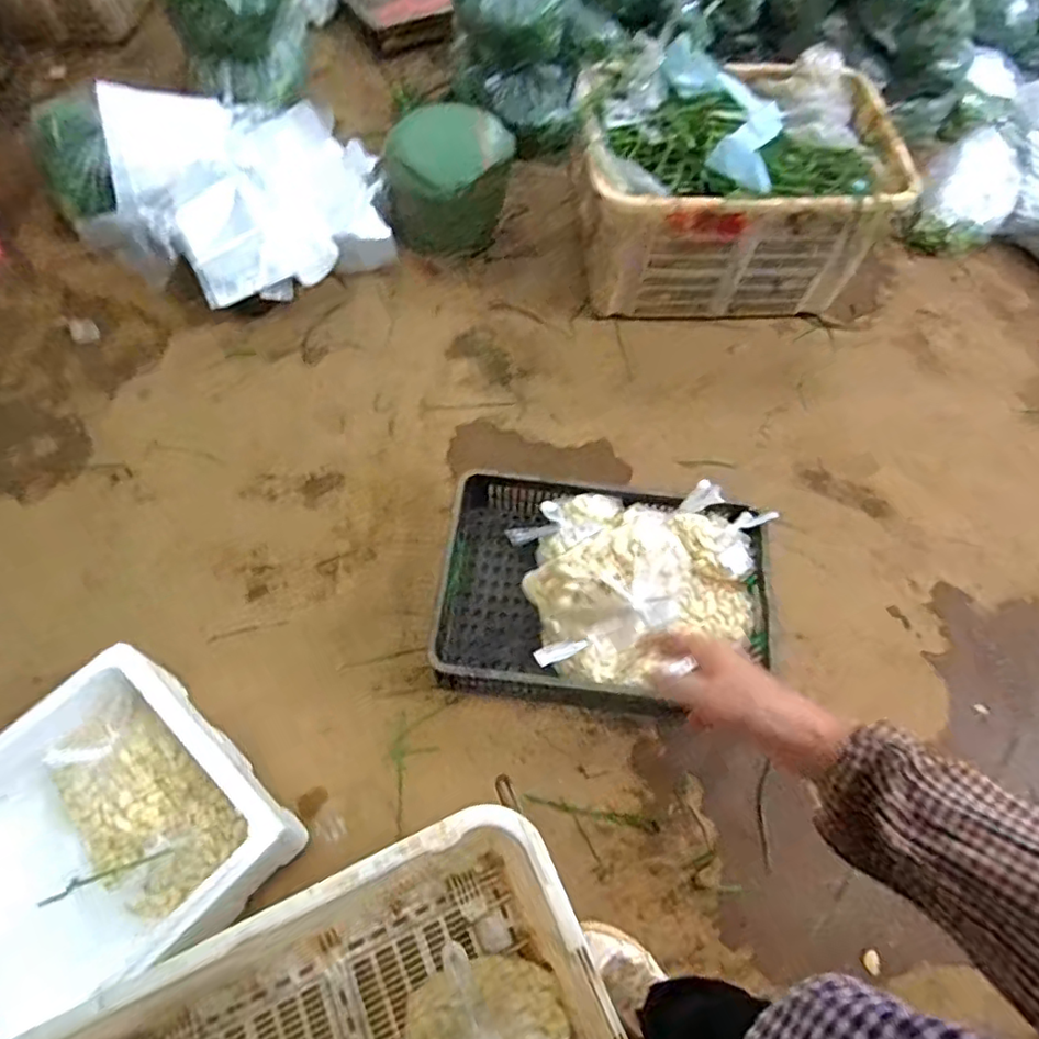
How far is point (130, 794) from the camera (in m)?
1.054
